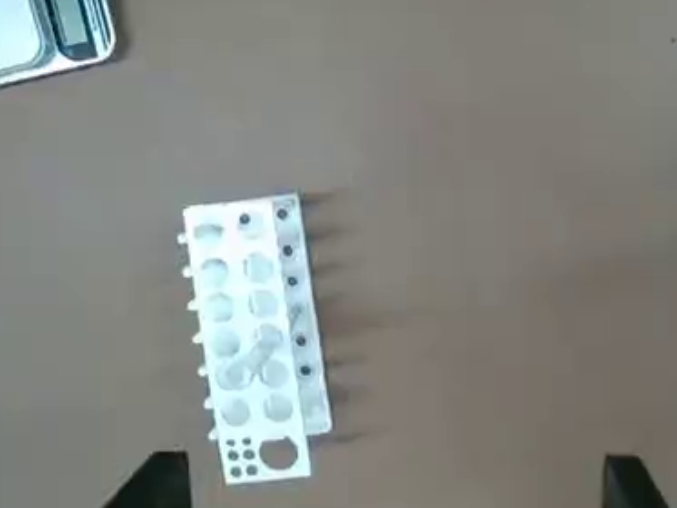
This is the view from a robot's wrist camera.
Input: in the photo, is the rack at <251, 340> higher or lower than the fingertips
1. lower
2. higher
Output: 2
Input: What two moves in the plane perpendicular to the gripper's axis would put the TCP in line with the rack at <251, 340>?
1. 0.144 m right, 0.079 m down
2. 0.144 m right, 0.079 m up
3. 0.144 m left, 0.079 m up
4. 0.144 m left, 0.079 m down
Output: 4
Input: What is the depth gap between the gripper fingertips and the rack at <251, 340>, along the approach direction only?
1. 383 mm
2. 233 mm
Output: 1
